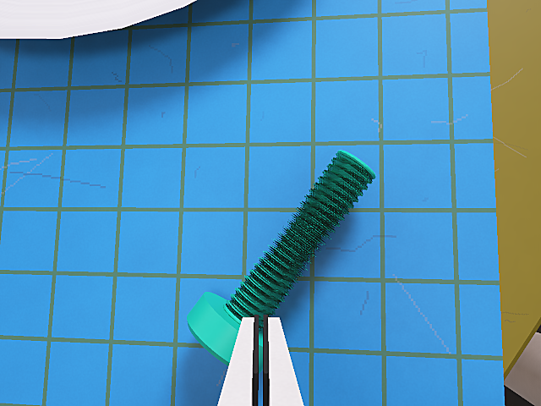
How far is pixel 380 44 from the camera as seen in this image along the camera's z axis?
7.09 inches

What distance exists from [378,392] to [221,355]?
59 mm

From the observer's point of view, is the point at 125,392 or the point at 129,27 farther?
the point at 129,27

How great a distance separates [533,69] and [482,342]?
98 millimetres

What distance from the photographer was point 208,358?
0.173 m

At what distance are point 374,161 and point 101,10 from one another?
114 mm

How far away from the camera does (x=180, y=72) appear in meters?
0.190

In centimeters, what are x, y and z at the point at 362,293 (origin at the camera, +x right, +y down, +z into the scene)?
(3.2, 3.2, 16.9)

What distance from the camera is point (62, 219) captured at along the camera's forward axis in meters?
0.188

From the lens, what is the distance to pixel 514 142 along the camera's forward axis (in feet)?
0.554

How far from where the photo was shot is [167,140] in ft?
0.611

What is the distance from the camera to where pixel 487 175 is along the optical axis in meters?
0.168

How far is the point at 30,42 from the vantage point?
20.0cm

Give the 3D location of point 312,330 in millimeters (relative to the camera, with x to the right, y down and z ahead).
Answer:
(15, 45, 169)

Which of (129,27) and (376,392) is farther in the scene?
(129,27)

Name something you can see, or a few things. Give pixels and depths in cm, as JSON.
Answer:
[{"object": "bolt", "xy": [284, 261], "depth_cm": 15.5}]

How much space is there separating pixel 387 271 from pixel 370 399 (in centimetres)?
4.4
